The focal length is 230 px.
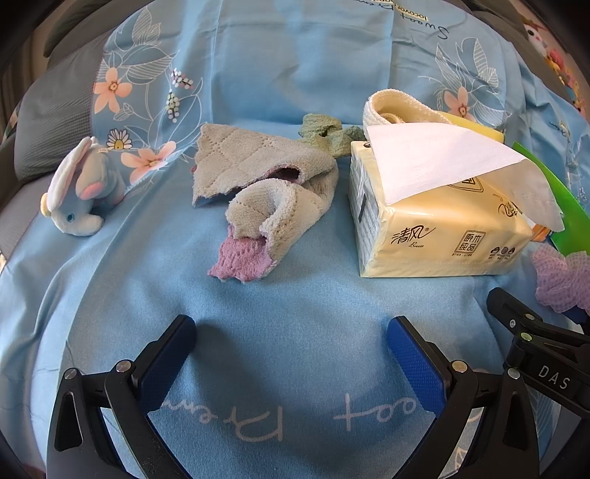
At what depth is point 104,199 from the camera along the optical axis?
18.3cm

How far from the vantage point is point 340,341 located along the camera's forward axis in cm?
10.1

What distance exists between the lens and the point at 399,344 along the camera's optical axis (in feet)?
0.290

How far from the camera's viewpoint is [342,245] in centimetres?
14.1

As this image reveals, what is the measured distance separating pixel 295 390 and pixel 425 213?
3.78 inches

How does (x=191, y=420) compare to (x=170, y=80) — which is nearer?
(x=191, y=420)

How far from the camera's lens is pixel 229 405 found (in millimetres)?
79

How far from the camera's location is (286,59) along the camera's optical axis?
0.238m

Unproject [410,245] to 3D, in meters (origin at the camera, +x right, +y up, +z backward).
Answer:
(0.057, 0.003, -0.100)

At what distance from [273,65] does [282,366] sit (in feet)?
1.163

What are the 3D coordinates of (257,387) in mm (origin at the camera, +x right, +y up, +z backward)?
(-15, -59, -86)

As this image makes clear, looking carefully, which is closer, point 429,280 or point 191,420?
point 191,420

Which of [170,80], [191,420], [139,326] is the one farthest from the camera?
[170,80]

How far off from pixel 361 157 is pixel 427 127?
0.048 meters

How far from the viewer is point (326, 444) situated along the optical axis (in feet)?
0.224

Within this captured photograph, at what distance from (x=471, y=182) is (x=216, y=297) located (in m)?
0.163

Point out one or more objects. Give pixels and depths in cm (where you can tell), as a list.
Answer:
- grey-and-purple quilted cloth [258, 192]: 13.6 cm
- blue plush elephant [81, 192]
- yellow tissue pack [435, 228]: 9.2 cm
- green knitted cloth [325, 135]: 19.1 cm

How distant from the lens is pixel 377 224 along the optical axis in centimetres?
9.9
